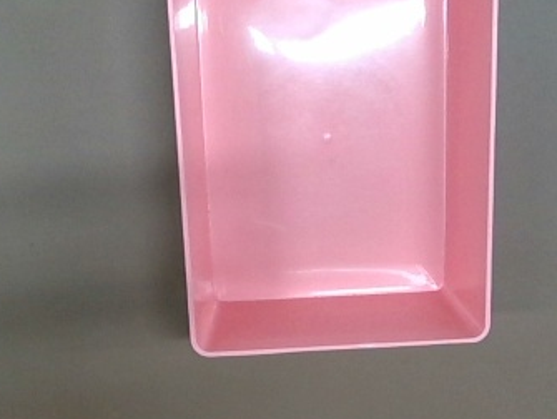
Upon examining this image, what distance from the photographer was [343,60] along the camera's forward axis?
0.563 meters

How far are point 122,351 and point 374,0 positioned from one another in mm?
398

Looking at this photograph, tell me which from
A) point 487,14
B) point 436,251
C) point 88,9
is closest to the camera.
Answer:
point 487,14

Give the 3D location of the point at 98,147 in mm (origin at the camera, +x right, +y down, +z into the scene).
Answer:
(-160, -55, 577)

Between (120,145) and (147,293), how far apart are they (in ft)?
0.459

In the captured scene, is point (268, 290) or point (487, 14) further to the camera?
point (268, 290)

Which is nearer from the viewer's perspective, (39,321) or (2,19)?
(2,19)

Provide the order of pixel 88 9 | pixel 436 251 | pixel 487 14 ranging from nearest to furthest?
1. pixel 487 14
2. pixel 88 9
3. pixel 436 251

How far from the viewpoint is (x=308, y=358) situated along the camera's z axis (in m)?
0.623

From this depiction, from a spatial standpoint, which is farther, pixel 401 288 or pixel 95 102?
pixel 401 288

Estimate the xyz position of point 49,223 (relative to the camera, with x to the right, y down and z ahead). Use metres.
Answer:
(-0.209, 0.013, 0.591)

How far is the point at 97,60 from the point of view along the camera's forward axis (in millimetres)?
562

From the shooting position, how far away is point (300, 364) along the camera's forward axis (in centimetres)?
62.5

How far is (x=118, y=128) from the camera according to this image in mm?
574

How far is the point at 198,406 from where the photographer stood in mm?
632

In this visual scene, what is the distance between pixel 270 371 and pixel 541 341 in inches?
10.53

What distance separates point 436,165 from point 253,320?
216 millimetres

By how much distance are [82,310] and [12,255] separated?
0.081m

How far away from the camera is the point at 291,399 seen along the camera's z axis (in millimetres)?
632

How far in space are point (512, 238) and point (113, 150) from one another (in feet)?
1.239

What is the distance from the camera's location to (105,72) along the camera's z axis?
1.849ft

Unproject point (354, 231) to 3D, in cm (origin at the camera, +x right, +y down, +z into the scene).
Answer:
(7.1, 2.1, 59.6)

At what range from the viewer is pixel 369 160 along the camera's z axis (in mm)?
582
